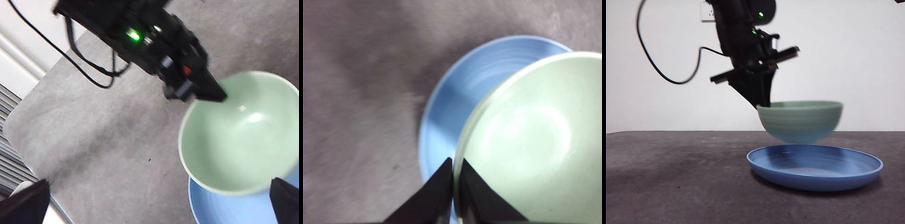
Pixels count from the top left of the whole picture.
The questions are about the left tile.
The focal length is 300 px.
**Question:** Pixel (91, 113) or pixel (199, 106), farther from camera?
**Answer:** Pixel (91, 113) is farther.

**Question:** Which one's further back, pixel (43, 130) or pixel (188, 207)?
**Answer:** That's pixel (43, 130).

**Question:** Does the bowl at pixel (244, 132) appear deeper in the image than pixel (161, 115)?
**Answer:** nope

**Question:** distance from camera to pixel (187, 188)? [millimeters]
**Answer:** The camera is 407 mm from pixel (187, 188).

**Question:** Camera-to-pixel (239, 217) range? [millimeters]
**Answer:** It's roughly 346 mm from the lens.

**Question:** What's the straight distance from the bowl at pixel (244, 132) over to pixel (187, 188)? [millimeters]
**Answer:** roughly 117 mm

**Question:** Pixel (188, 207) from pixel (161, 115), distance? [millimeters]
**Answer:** They're about 171 mm apart.

